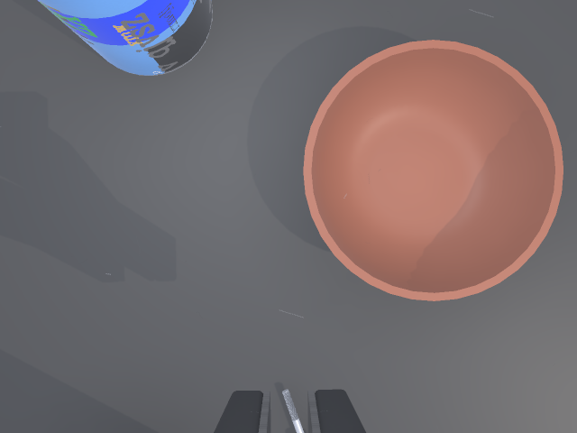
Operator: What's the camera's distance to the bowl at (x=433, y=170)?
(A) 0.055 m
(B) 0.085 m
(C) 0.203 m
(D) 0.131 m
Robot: C
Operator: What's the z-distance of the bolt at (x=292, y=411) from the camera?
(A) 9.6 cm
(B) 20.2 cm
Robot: B
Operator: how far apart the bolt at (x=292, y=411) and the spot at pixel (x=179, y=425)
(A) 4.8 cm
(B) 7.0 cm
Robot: A
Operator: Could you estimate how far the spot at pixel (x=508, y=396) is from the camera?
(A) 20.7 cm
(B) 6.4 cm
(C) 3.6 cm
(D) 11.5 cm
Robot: A
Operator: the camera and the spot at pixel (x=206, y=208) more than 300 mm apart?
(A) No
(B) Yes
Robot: A
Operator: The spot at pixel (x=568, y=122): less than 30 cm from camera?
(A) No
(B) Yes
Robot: B
